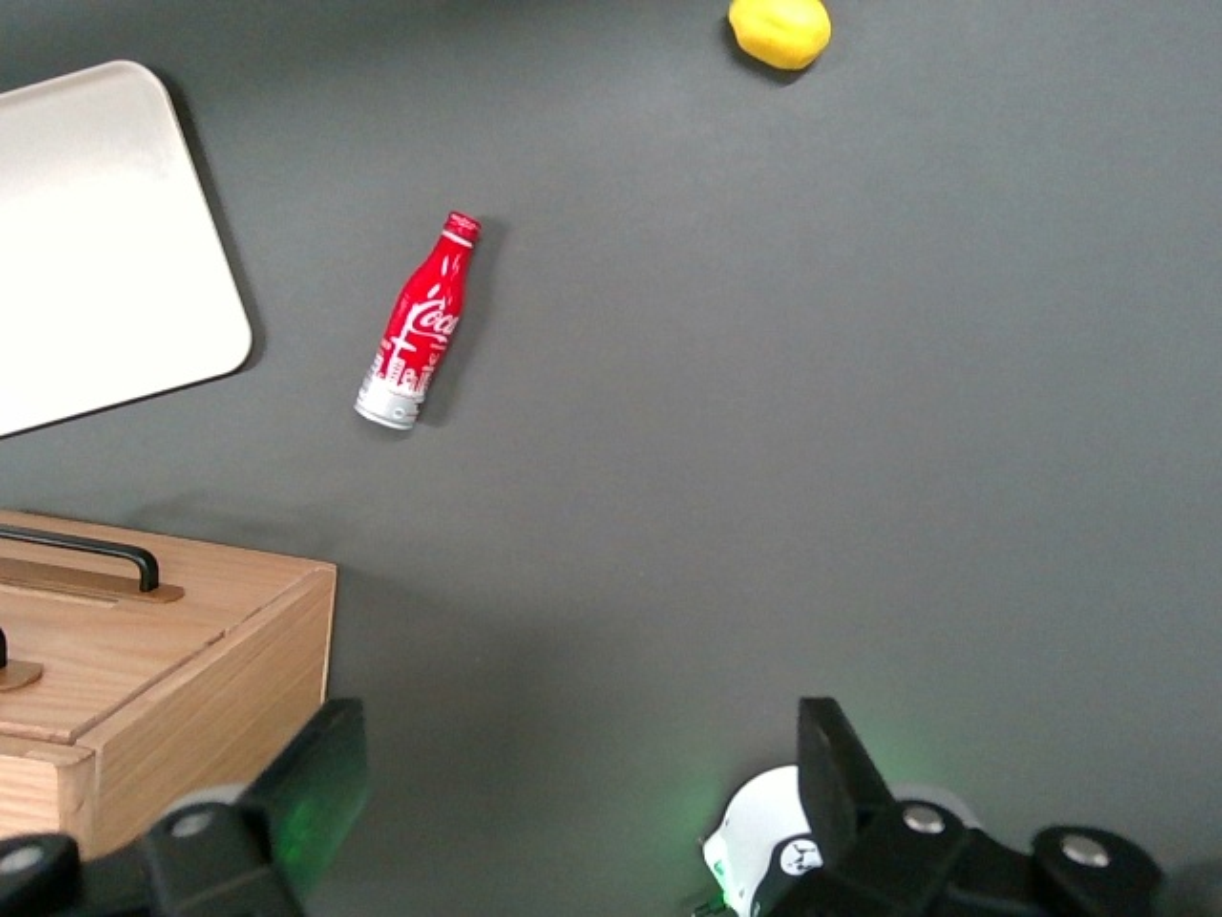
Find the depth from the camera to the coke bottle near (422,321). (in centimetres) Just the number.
62.0
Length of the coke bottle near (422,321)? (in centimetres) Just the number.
19.6
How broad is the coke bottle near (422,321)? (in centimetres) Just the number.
5.2
